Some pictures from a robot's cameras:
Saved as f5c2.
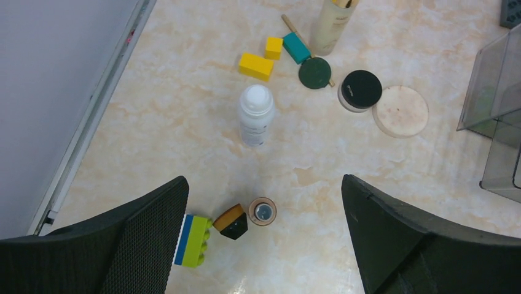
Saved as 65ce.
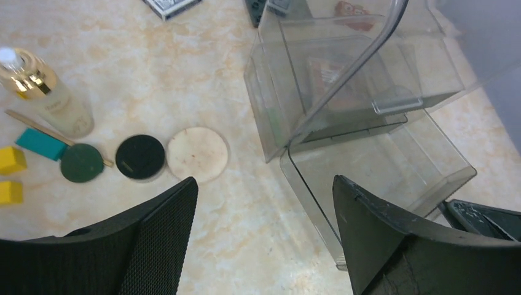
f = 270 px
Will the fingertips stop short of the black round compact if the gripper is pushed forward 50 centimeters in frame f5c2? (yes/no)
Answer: No
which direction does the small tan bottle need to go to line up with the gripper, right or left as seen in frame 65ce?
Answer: Right
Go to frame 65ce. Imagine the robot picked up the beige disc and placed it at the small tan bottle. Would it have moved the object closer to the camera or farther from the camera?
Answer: Closer
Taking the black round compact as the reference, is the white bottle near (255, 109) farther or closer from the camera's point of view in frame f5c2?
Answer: Closer
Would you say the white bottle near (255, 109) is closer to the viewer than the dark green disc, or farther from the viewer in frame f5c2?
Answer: Closer
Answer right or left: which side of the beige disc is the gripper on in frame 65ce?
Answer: Right
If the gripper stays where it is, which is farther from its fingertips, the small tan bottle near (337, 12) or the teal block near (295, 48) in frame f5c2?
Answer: The teal block
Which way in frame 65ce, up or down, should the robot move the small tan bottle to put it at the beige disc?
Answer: Down
